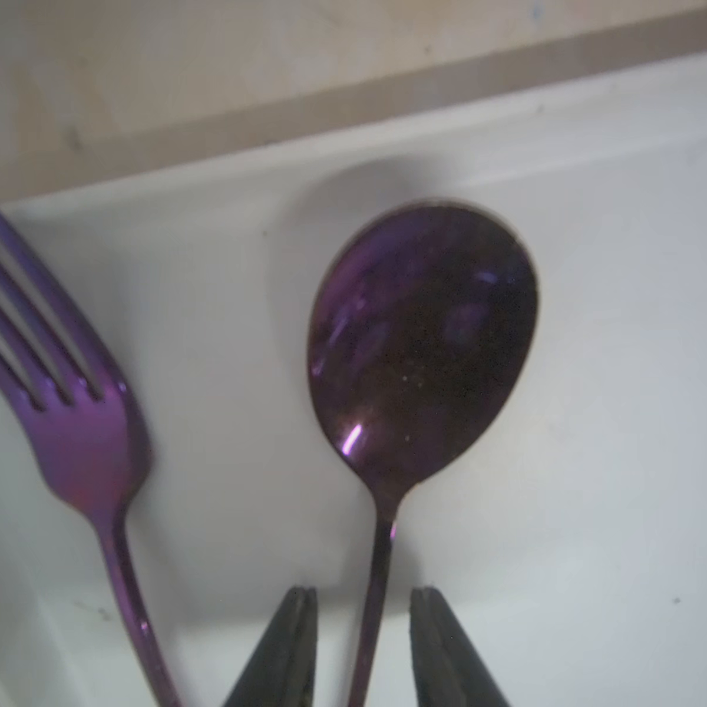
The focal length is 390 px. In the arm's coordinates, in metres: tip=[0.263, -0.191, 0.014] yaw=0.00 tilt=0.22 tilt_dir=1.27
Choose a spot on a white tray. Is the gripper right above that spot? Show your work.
White tray: at (658, 546)
Spot straight below the gripper: (350, 596)
Gap right in the picture: about 0.073 m
Gap up in the picture: about 0.012 m
Picture right, in the arm's axes = (cos(yaw), sin(yaw)) = (cos(0.00), sin(0.00)) = (1.000, 0.000)
Picture up, in the arm's axes = (-sin(yaw), cos(yaw)) = (0.000, 1.000)
Move = gap right * picture right + gap up * picture up = 0.073 * (1.000, 0.000) + 0.012 * (0.000, 1.000) = (0.073, 0.012) m
Goal = tip + move = (0.263, -0.191) + (0.073, 0.012) = (0.336, -0.179) m
Length of the move = sqrt(0.073^2 + 0.012^2) = 0.074 m
Lined up (within 0.02 m)? 0.074 >= 0.02, so no
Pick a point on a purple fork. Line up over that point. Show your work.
Purple fork: at (81, 418)
Spot straight below the gripper: (350, 596)
Gap right in the picture: about -0.050 m
Gap up in the picture: about 0.047 m
Picture right, in the arm's axes = (cos(yaw), sin(yaw)) = (cos(0.00), sin(0.00)) = (1.000, 0.000)
Picture up, in the arm's axes = (-sin(yaw), cos(yaw)) = (0.000, 1.000)
Move = gap right * picture right + gap up * picture up = -0.050 * (1.000, 0.000) + 0.047 * (0.000, 1.000) = (-0.050, 0.047) m
Goal = tip + move = (0.263, -0.191) + (-0.050, 0.047) = (0.213, -0.144) m
Length of the move = sqrt((-0.050)^2 + 0.047^2) = 0.069 m
Lined up already (within 0.02 m)? 0.069 >= 0.02, so no
